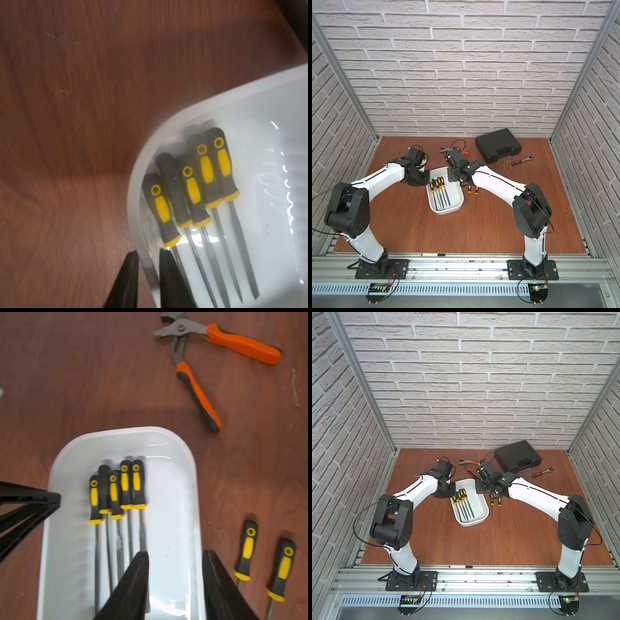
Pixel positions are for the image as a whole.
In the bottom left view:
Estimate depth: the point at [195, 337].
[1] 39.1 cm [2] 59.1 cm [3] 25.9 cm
[3] 25.9 cm

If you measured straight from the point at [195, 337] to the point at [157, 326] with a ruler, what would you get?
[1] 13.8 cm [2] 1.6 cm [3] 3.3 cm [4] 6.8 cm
[4] 6.8 cm

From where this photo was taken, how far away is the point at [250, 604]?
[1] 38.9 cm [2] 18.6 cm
[2] 18.6 cm

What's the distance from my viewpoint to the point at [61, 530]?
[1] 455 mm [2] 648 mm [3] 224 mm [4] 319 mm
[3] 224 mm

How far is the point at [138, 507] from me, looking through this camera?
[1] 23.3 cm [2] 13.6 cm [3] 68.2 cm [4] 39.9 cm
[1] 23.3 cm

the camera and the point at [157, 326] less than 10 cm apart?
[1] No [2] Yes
[1] No

